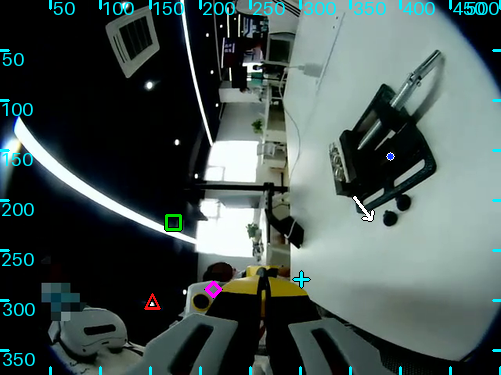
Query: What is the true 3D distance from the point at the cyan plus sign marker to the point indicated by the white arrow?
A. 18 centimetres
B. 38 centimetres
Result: B.
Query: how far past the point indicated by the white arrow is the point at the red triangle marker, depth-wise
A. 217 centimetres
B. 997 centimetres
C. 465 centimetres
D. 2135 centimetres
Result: A.
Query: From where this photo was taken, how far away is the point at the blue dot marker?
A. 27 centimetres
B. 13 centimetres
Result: B.
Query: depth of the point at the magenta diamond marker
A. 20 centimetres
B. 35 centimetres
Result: A.
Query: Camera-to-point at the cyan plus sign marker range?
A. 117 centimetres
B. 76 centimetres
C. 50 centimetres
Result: C.
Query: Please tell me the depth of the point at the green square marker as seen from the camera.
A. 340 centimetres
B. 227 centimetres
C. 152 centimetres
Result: A.
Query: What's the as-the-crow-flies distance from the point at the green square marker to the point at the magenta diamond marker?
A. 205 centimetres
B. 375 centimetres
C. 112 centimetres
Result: B.
